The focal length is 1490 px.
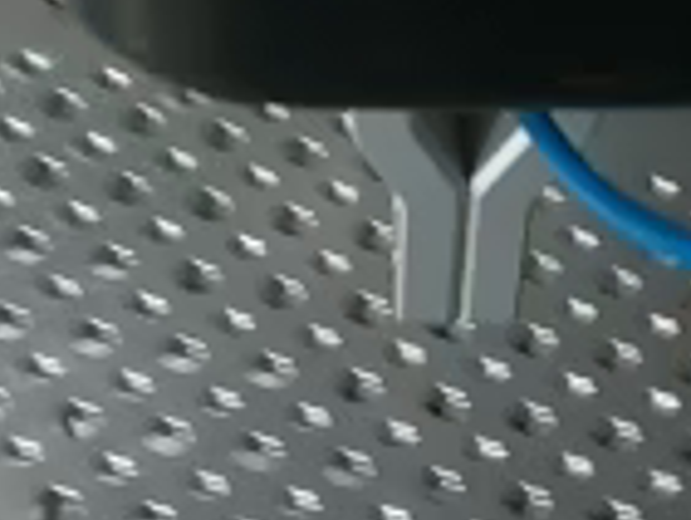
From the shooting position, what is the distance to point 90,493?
0.316 m

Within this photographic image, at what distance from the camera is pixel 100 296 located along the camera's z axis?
1.112 feet

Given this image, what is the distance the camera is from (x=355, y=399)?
0.335 meters

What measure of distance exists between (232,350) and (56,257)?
0.152 feet

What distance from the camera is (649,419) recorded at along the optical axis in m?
0.343

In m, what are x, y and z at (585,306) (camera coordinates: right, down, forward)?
(0.057, 0.011, 0.355)

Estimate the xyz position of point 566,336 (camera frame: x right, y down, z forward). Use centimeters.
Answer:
(5.2, 1.8, 35.1)

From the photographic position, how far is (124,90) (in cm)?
36.7

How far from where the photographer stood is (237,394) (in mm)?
332

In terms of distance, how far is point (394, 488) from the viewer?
1.070 feet

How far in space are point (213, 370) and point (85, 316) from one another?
0.031m

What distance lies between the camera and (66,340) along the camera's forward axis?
332 millimetres

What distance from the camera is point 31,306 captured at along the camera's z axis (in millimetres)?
335

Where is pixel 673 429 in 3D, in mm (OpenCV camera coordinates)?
(75, 39, 343)
